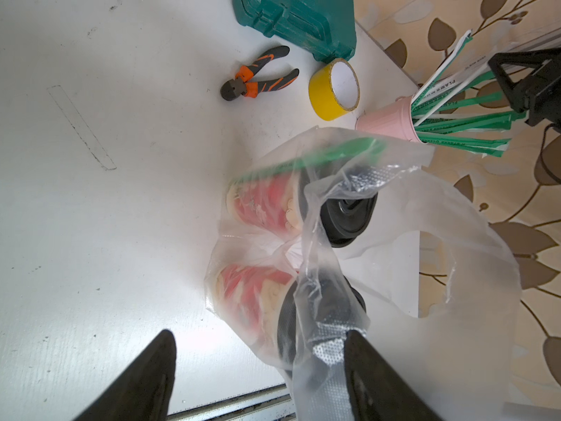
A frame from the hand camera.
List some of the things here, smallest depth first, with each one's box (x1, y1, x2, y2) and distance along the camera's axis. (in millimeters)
- paper coffee cup: [215, 264, 351, 377], 203 mm
- paper coffee cup: [226, 170, 377, 248], 218 mm
- orange black pliers: [221, 46, 299, 101], 334 mm
- teal plastic box: [233, 0, 356, 63], 402 mm
- green paper stick: [417, 132, 511, 149], 426 mm
- yellow tape roll: [309, 59, 360, 121], 442 mm
- pink cup: [356, 96, 421, 143], 445 mm

